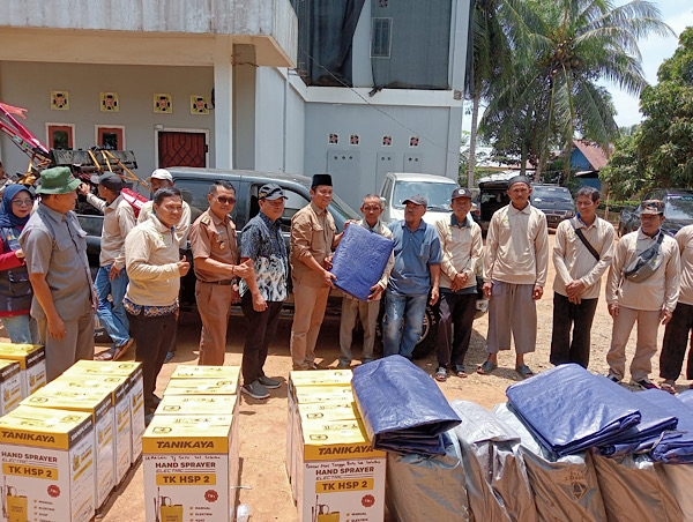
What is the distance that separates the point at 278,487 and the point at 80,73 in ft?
31.1

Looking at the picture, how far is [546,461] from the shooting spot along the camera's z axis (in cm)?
265

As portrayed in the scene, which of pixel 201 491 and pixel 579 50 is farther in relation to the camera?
pixel 579 50

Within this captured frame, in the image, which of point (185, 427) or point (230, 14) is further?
point (230, 14)

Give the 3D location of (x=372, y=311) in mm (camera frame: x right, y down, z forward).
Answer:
(252, 487, 5133)

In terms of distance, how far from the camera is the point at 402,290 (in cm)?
499

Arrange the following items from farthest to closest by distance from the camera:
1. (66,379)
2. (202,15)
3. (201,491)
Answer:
(202,15) > (66,379) > (201,491)

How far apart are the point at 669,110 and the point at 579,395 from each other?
16.2 metres

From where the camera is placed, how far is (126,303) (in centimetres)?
369

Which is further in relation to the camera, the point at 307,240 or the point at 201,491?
the point at 307,240

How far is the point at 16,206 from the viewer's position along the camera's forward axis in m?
4.13

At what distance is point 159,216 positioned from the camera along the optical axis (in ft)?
12.0

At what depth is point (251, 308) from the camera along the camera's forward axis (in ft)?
14.4

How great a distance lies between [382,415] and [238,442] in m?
1.27

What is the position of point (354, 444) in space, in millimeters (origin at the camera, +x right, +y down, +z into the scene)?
(36, 879, 2543)

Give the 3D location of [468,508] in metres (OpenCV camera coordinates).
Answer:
(0.61, 1.23, 2.63)

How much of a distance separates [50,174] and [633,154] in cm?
2073

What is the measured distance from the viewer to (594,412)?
265cm

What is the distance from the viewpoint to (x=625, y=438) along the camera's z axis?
2.59m

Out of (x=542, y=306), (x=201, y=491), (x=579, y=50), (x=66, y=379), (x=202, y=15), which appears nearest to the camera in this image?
(x=201, y=491)

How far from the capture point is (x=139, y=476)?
327 cm

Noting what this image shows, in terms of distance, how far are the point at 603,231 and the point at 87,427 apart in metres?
4.54

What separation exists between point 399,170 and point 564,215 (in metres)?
5.82
